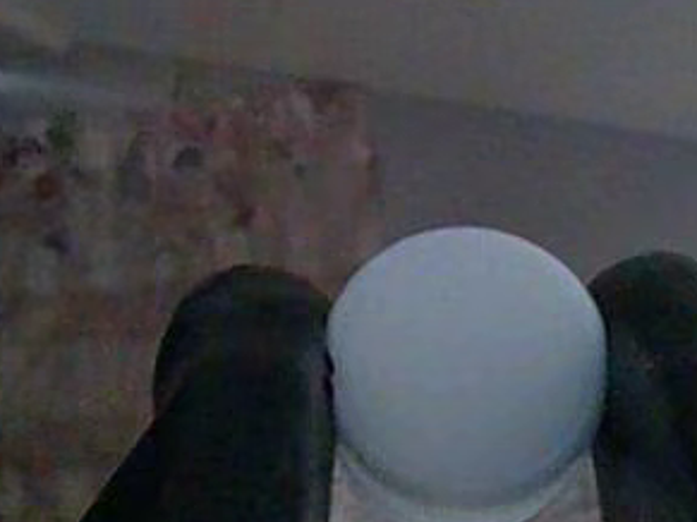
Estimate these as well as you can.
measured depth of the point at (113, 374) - 69 cm
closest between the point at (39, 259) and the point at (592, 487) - The point at (592, 487)
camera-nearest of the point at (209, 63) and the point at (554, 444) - The point at (554, 444)
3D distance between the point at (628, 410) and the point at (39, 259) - 67 cm
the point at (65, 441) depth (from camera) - 69 cm
